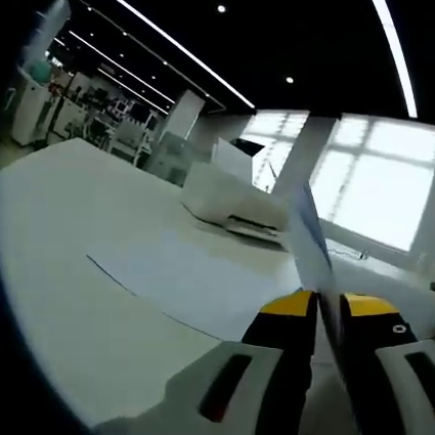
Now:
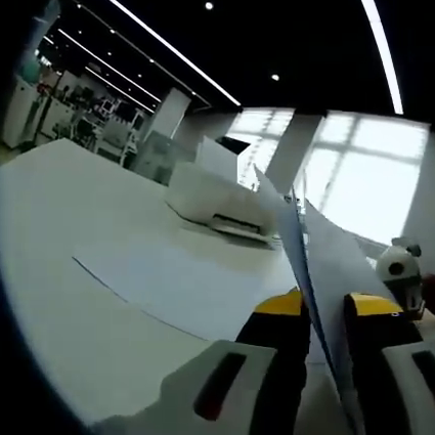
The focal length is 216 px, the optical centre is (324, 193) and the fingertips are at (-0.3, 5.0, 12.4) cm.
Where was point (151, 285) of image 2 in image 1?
[166, 284]
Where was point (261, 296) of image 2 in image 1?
[268, 296]
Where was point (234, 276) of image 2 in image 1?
[249, 277]
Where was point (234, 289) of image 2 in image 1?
[248, 289]
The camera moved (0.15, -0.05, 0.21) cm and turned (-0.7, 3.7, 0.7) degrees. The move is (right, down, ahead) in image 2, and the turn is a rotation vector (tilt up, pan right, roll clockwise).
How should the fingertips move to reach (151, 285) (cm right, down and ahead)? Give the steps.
Match in image 1: (166, 284)
Lens distortion: too large to triangulate
Depth by eye ≈ 15.7 cm
Right of the camera ≈ -18.2 cm
Down from the camera ≈ 9.7 cm
Offset = (right, down, depth) − fingertips = (-18.2, 9.7, 15.7) − (-0.3, 5.0, 12.4) = (-17.9, 4.7, 3.3) cm
Between the fingers? no
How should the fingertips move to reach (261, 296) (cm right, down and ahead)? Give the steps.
Match in image 1: (268, 296)
Lens distortion: too large to triangulate
Depth by eye ≈ 28.4 cm
Right of the camera ≈ -9.3 cm
Down from the camera ≈ 15.3 cm
Offset = (right, down, depth) − fingertips = (-9.3, 15.3, 28.4) − (-0.3, 5.0, 12.4) = (-9.0, 10.3, 16.0) cm
Between the fingers? no
